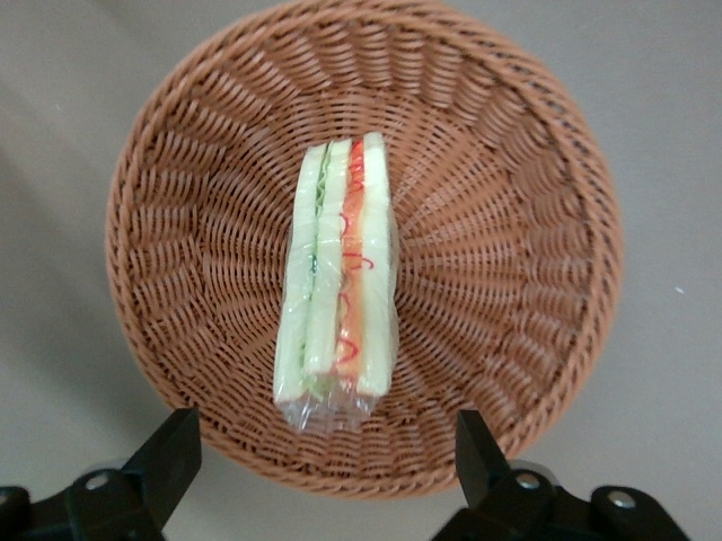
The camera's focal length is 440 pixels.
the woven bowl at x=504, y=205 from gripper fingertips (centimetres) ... 17.1
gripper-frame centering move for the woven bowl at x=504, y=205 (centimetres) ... right by 9.9, then up by 7.7
